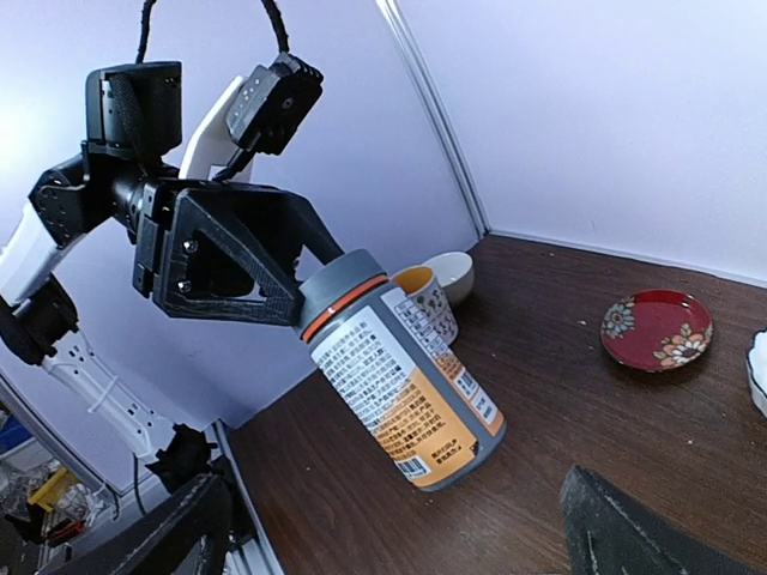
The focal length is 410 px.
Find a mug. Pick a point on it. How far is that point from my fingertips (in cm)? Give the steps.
Where the fingertips would meet: at (396, 502), depth ≈ 9.2 cm
Mug: at (416, 280), depth ≈ 64.6 cm
Ahead = object depth - fingertip depth = 64.6 - 9.2 = 55.4 cm
Right of the fingertips ≈ 4.1 cm
Down from the fingertips ≈ -6.0 cm
Straight-line distance = sqrt(ahead^2 + right^2 + down^2) = sqrt(55.4^2 + 4.1^2 + (-6.0)^2) = 55.9 cm
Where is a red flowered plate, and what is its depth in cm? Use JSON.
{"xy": [656, 330], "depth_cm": 45.9}
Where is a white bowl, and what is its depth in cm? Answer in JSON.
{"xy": [453, 266], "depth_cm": 73.8}
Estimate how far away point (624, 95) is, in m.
0.486
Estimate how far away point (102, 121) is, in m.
0.210
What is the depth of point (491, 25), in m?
0.593
